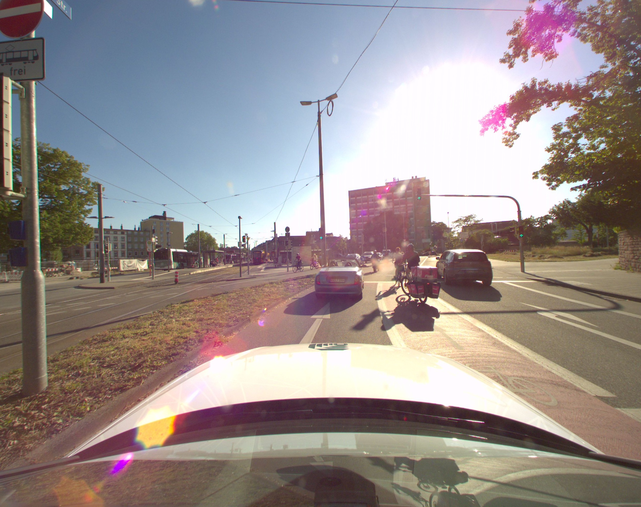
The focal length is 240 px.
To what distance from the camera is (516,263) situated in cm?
2245

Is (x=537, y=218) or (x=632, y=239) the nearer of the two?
(x=632, y=239)

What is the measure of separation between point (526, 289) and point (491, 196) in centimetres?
927

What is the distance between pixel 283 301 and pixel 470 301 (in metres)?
5.88

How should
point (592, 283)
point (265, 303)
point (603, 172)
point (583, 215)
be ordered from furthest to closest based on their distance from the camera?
point (583, 215) → point (603, 172) → point (592, 283) → point (265, 303)

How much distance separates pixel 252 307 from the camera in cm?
653

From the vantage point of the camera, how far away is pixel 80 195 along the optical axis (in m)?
43.1

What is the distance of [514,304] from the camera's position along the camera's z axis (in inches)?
272

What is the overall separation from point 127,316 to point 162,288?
816 centimetres

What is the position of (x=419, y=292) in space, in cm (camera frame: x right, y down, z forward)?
(277, 117, 700)

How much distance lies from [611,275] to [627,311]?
9.13 m

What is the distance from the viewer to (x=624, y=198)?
11.6m

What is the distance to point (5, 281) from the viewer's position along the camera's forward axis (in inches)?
988

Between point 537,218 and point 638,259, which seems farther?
point 537,218

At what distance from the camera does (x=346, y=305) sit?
7301 millimetres

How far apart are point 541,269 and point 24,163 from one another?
23422mm

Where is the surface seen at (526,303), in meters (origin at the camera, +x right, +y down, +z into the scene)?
(5.87, 1.48, 6.99)

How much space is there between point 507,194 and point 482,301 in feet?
43.0

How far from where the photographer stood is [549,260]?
2333cm

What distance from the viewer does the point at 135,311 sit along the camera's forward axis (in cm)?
736

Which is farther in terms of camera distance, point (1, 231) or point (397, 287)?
point (1, 231)

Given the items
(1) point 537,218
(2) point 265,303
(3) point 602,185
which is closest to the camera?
(2) point 265,303

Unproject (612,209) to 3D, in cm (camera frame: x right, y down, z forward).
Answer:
(1478, -216, 1233)
